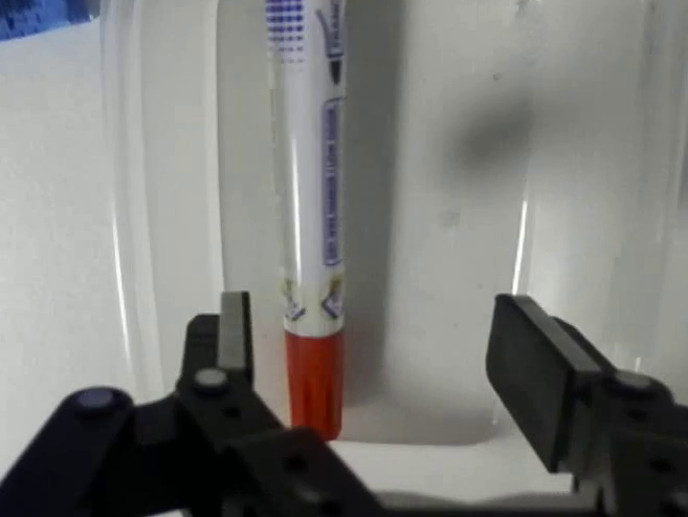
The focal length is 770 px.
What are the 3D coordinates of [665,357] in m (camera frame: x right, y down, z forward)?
(0.093, 0.029, 0.240)

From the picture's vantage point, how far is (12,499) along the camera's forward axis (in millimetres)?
90

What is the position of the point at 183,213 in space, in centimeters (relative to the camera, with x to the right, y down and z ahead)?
(-4.8, -1.3, 22.4)

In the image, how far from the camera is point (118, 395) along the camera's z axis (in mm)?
114

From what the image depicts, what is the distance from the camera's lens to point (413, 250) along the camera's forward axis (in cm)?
22.8

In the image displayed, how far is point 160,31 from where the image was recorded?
0.672 feet

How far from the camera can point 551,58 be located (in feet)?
0.69

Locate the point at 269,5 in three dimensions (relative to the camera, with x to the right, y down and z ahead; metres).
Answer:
(-0.018, -0.062, 0.186)

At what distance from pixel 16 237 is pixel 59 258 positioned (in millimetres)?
15

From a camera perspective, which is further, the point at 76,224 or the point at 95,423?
the point at 76,224

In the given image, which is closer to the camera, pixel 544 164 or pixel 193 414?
pixel 193 414

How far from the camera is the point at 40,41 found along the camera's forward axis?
20.5 cm

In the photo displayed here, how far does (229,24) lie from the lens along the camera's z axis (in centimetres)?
20.4

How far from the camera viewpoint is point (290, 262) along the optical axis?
0.687ft

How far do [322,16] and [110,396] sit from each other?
110 mm

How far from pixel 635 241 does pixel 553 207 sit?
0.03 meters

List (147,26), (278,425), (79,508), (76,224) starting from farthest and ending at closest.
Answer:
(76,224)
(147,26)
(278,425)
(79,508)

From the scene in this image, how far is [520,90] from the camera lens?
212 mm

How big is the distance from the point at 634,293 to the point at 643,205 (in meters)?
0.03

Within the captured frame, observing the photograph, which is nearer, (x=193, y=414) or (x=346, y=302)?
(x=193, y=414)

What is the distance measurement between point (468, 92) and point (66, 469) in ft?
0.50

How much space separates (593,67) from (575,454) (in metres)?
0.11

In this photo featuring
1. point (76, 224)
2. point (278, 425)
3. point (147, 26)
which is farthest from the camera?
point (76, 224)
